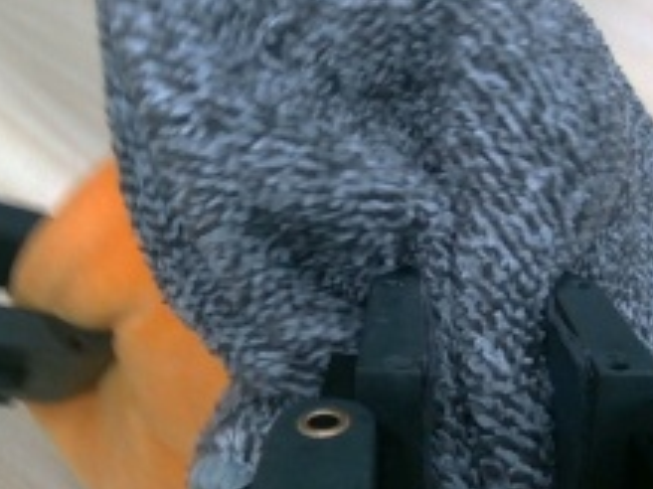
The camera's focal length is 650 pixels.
Looking at this photo, is the spot at pixel (439, 156) farther from the camera than the spot at pixel (651, 266)?
Answer:
no
How far is the spot at pixel (481, 150) to the spot at pixel (439, 156)? Tell me briefly.
Answer:
0.2 inches or so.
depth from camera for the spot at pixel (469, 392)
Tell me briefly.
Answer:
Approximately 3.1 inches.
Along the viewing direction, how far away is the spot at pixel (585, 356)? Tell me briefly.
Answer:
Maybe 2.8 inches.
Estimate, in the real 3D scene, the distance from the spot at pixel (469, 392) to the spot at pixel (651, 266). Tell me briefly.
Answer:
I get 2.1 inches.
